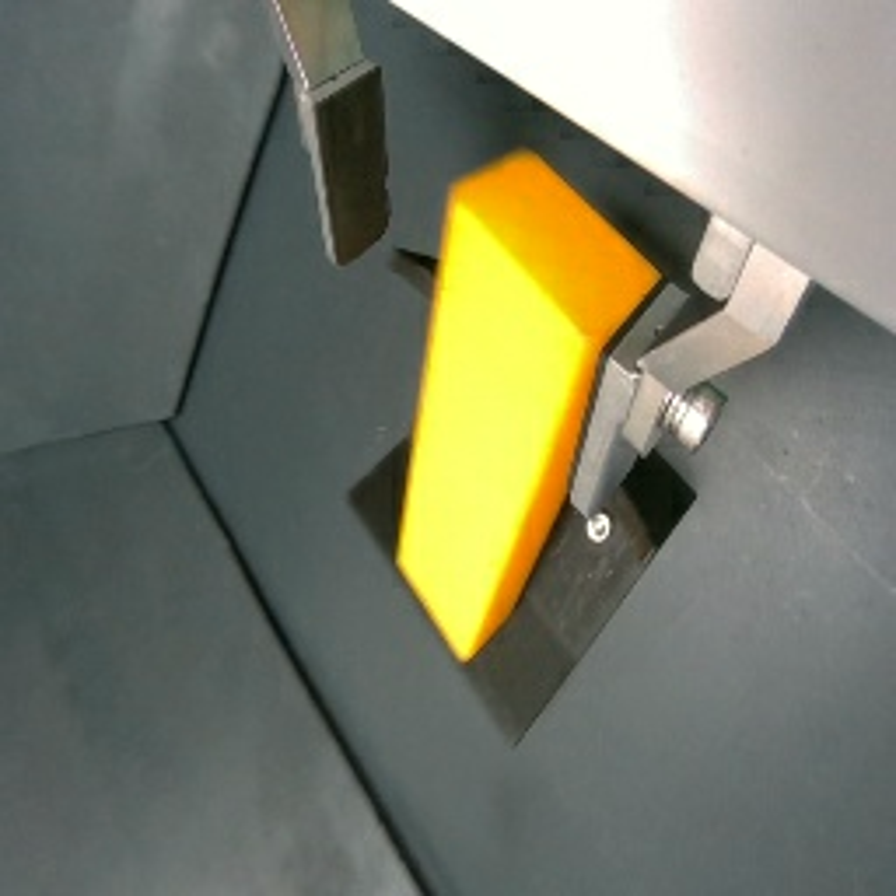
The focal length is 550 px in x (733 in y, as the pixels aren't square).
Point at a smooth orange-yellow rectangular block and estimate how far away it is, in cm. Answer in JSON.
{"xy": [533, 285], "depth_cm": 12.9}
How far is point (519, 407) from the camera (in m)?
0.148
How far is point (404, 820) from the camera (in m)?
0.321
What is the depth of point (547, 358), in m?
0.133
